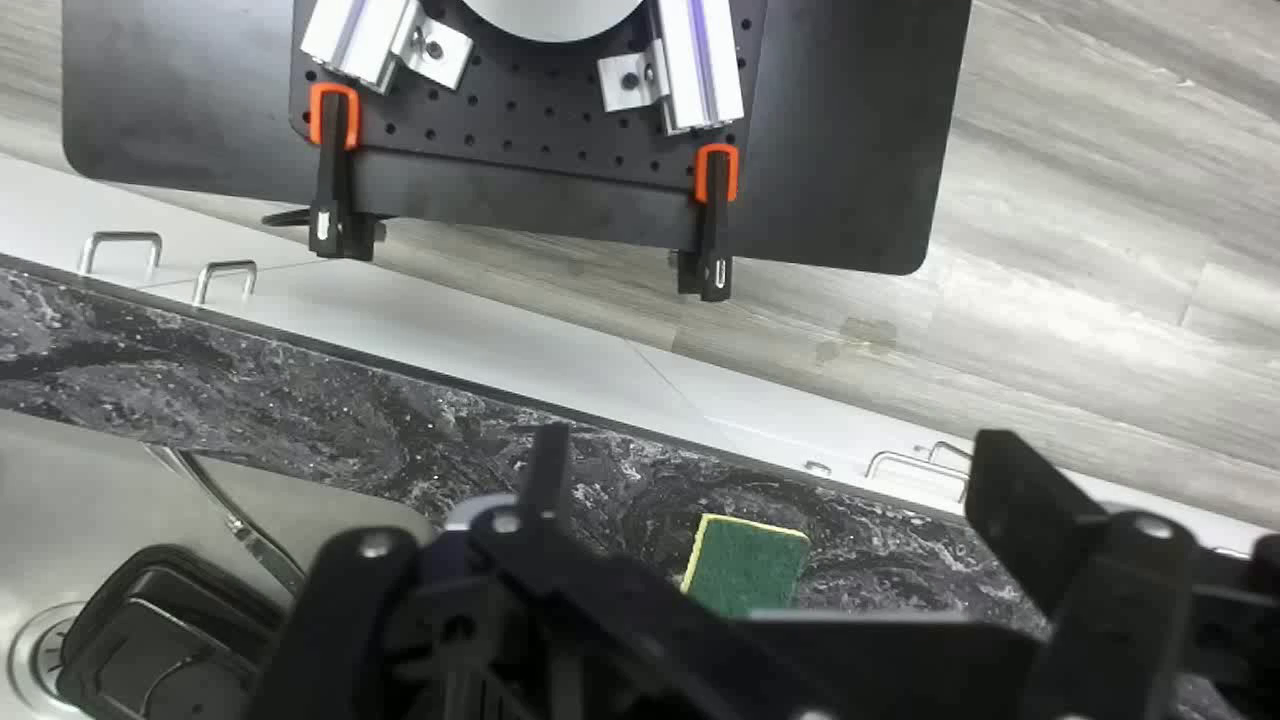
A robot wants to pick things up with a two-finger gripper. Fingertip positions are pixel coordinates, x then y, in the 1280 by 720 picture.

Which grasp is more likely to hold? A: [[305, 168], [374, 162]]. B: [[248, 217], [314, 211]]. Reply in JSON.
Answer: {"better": "A", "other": "finger_hits_object"}

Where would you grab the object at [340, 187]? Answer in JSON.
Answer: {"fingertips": [[310, 170], [367, 174]]}

